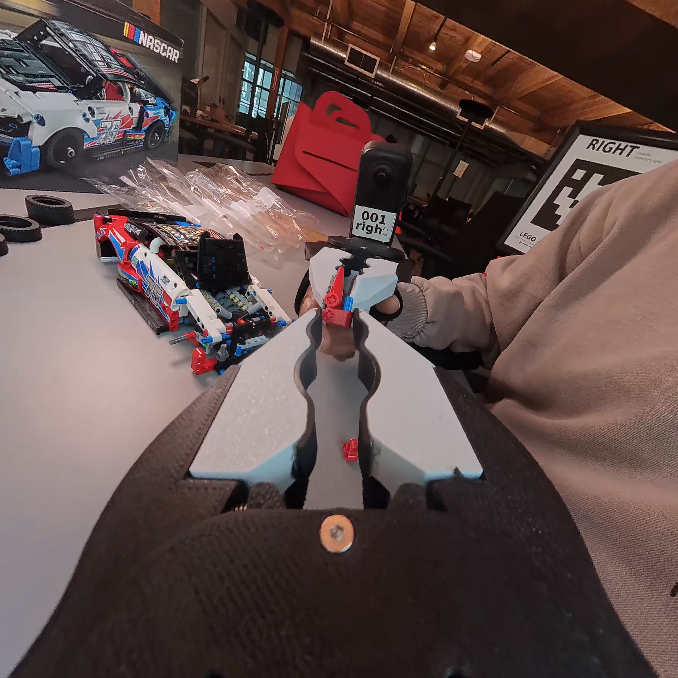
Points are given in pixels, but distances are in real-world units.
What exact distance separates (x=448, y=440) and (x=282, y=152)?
3.609ft

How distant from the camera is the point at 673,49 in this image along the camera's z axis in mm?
2806

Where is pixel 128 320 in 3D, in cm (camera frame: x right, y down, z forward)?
(-20.0, -1.8, 26.9)

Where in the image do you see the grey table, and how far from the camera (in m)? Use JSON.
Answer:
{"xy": [91, 367], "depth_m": 0.215}

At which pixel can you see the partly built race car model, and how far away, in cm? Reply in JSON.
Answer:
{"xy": [176, 279], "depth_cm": 26.8}

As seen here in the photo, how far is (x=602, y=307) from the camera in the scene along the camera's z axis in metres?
0.259

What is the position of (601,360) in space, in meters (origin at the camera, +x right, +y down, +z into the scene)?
(0.215, 0.017, 0.233)

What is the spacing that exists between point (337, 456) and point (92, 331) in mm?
234

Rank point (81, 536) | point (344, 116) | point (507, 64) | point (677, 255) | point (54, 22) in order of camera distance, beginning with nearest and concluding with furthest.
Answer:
point (81, 536)
point (677, 255)
point (54, 22)
point (344, 116)
point (507, 64)

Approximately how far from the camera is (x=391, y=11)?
451.4cm

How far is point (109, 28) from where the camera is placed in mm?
405

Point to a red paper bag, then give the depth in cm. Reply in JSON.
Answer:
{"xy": [322, 154], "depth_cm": 90.1}

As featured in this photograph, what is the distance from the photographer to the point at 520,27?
3053 millimetres

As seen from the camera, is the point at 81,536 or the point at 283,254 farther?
the point at 283,254

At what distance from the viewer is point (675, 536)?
156mm

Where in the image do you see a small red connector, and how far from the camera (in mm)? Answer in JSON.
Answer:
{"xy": [337, 317], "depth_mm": 146}

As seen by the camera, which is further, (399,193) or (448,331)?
(448,331)

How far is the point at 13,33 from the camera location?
13.20 inches

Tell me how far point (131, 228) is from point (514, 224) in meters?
0.847

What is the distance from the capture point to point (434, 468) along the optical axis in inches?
2.55

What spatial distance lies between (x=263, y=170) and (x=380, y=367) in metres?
1.480
